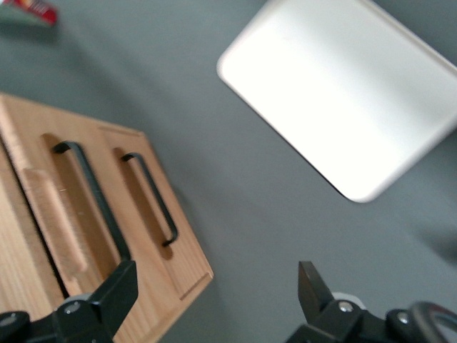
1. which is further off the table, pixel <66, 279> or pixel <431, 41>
pixel <66, 279>
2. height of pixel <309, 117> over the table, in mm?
0
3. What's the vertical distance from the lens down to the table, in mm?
532
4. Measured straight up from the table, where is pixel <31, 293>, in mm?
330
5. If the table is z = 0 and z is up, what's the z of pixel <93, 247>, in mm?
271
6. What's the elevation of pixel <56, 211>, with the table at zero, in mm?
295
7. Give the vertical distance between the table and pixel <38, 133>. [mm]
275
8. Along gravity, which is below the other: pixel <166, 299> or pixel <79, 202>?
pixel <166, 299>
